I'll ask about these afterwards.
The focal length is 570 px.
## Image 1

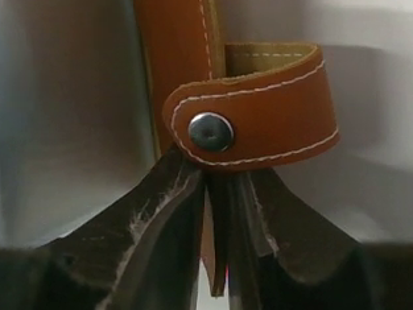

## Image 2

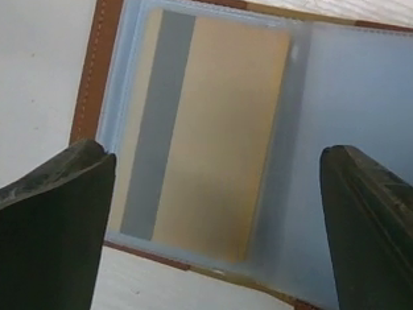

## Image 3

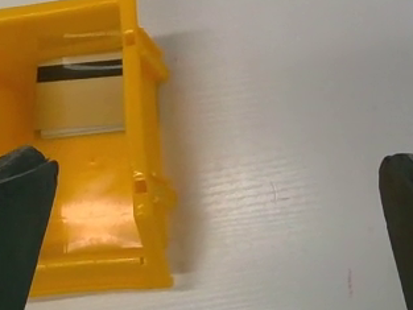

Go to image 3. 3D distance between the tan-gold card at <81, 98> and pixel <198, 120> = 9cm
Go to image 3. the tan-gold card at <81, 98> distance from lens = 42cm
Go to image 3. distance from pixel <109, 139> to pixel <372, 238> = 19cm
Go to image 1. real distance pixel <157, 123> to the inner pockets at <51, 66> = 3cm
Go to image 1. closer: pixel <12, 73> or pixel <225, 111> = pixel <225, 111>
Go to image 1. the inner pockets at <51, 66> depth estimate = 15cm
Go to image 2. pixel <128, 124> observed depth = 22cm
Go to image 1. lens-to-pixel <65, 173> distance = 16cm
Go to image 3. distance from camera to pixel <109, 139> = 41cm
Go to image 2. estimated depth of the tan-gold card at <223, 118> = 21cm
